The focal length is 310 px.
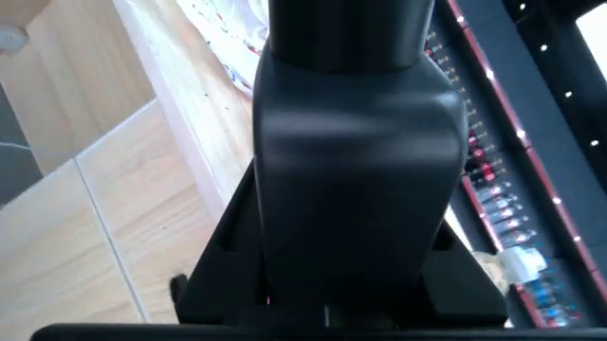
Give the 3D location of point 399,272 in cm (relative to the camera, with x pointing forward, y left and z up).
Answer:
(7.0, -2.2, -2.3)

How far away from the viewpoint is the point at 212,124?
32.6 centimetres

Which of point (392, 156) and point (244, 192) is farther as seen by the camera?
point (244, 192)

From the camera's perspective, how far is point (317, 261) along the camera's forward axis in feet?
0.220

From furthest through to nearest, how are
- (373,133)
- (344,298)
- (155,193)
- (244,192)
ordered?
(155,193) > (244,192) > (344,298) > (373,133)

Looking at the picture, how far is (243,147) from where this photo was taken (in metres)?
0.362

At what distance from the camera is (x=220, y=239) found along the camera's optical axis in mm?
85

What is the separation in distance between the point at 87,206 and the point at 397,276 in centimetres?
37.1

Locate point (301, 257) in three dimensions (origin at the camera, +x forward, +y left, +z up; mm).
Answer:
(66, 0, -19)

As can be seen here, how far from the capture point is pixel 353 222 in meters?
0.059

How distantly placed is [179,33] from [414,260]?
0.366 metres

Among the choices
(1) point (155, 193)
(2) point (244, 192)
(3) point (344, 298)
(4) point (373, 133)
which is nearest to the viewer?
(4) point (373, 133)

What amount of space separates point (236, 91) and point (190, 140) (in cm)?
14.7

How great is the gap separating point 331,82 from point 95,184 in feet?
1.181

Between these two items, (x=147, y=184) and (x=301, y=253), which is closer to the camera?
(x=301, y=253)

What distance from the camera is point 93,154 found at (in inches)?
12.93

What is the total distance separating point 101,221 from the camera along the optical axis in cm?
33.7

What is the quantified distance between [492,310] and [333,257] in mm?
37

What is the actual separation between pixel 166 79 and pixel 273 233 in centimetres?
27.8

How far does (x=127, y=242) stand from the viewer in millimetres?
324

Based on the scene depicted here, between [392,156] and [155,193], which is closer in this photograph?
[392,156]

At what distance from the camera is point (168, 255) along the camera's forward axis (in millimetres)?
307

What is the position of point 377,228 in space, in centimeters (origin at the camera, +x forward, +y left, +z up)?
(6.1, -1.4, -1.2)
